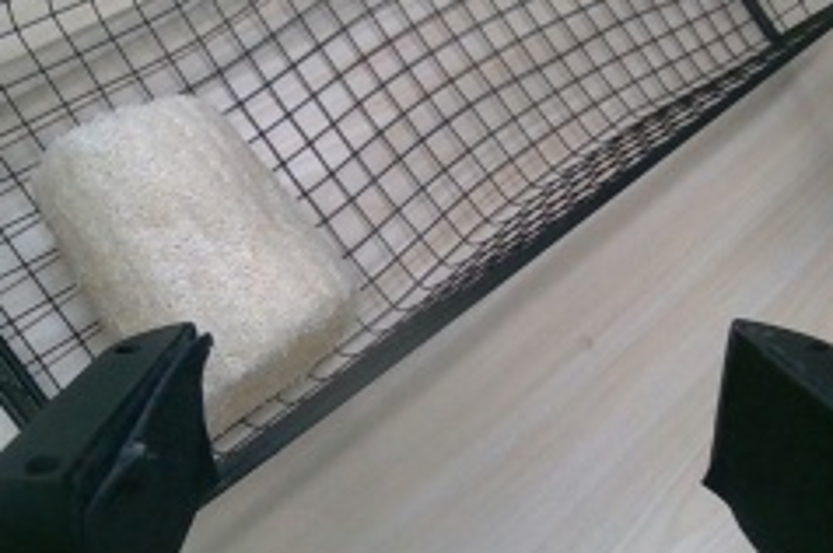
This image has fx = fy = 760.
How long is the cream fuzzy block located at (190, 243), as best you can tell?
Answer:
In real life, the cream fuzzy block located at (190, 243) is about 83 mm long.
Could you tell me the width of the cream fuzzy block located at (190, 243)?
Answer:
The span of the cream fuzzy block located at (190, 243) from edge to edge is 57 mm.
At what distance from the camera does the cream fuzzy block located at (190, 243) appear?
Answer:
The cream fuzzy block located at (190, 243) has a depth from the camera of 187 mm.
